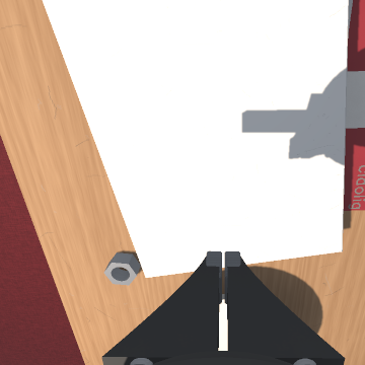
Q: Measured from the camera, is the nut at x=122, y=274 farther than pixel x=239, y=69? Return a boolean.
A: True
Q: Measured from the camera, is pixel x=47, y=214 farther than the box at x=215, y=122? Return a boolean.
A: True
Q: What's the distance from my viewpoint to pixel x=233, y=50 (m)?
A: 0.161m.
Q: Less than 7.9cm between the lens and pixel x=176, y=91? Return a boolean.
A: False
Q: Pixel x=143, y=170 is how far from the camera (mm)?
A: 202mm.
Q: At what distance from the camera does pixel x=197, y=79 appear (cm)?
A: 17.1cm.
